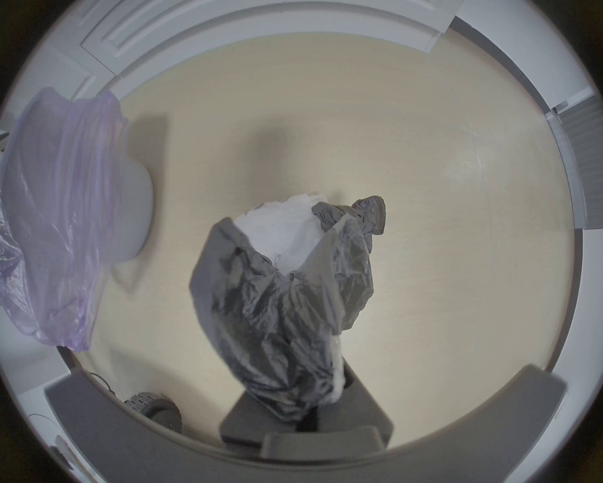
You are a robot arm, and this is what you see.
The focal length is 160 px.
viewer distance to the spot at pixel [414, 144] (cm) = 18.9
real distance the spot at pixel [327, 144] to the spot at pixel [315, 177] (cm) = 5.0
sensor-to-spot at pixel [158, 274] distance (cm) = 20.4
the spot at pixel [327, 144] depth estimate (cm) = 19.4
the spot at pixel [315, 177] camera depth (cm) = 19.4
point-to-point distance the spot at pixel [414, 144]–the spot at pixel [220, 157] (cm) = 28.2
measured distance the spot at pixel [158, 274] to the spot at pixel [218, 196] (cm) = 16.3
distance from camera to the spot at pixel [220, 157] (cm) = 20.0
